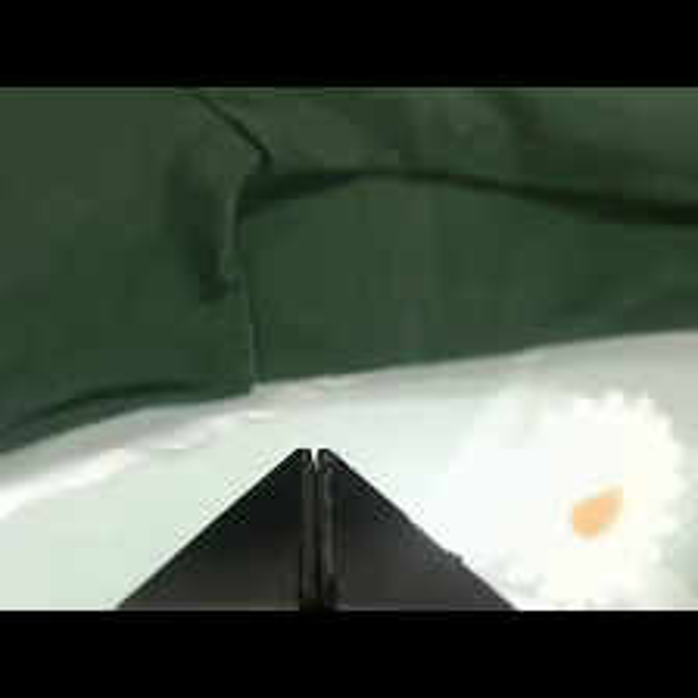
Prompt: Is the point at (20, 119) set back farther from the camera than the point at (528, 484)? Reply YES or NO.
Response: NO.

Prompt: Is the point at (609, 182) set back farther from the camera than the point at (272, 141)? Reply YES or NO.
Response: YES.

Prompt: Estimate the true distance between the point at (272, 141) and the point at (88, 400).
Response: 4.6 in.

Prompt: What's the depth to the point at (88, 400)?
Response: 10.5 in.

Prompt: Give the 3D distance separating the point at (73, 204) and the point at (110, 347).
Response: 2.0 in.

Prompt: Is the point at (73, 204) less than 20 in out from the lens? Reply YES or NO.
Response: YES.

